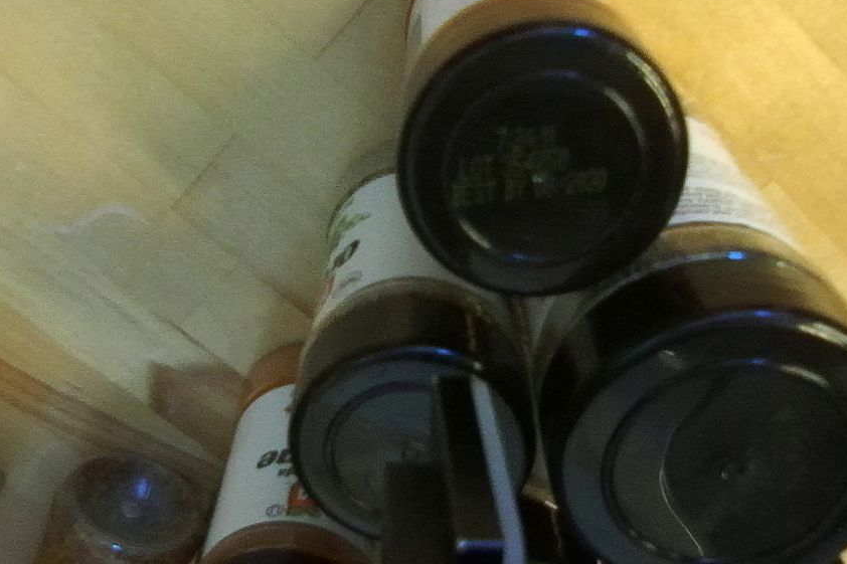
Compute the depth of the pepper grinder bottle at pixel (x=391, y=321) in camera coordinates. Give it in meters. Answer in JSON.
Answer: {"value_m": 0.187}
